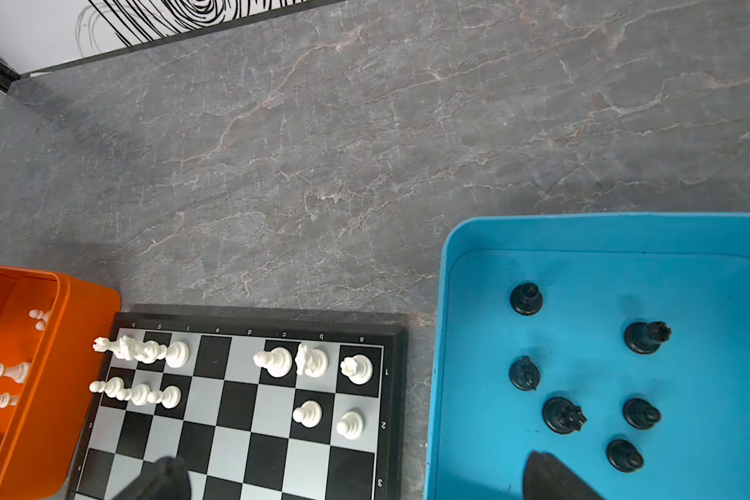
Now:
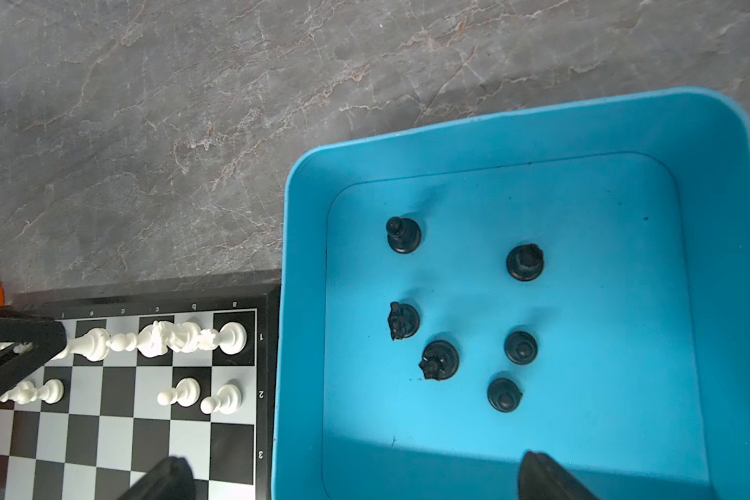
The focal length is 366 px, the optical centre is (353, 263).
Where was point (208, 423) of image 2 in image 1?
[328, 446]
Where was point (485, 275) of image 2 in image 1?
[603, 343]
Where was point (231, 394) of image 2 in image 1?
[357, 421]
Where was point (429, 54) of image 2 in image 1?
[549, 152]
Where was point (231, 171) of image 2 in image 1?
[358, 223]
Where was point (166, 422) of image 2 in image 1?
[284, 440]
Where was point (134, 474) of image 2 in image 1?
[245, 486]
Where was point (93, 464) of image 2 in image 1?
[203, 472]
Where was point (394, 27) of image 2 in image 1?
[516, 126]
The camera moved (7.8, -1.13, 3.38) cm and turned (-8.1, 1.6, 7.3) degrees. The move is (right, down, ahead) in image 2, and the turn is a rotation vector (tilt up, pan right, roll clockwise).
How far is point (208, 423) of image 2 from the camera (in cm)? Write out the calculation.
Match in image 1: (328, 446)
Lens distortion: small, but non-square pixels can throw off triangulation
Depth ≈ 22.5 cm
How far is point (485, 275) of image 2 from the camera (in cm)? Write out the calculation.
Match in image 1: (603, 343)
Lens distortion: small
Without the rotation = (603, 343) rotated by (8.1, -1.6, -7.3) degrees = (589, 259)
Shift in x = 589 - 485 = 104 px
Pixels from centre = 589 - 353 = 236 px
Depth = (focal length · move right - pixels from centre · move ahead) / shift = (366 · 7.8 - 236 · 3.38) / 104 = (2854.8 - 797.68) / 104 = 2057.12 / 104 = 19.8 cm
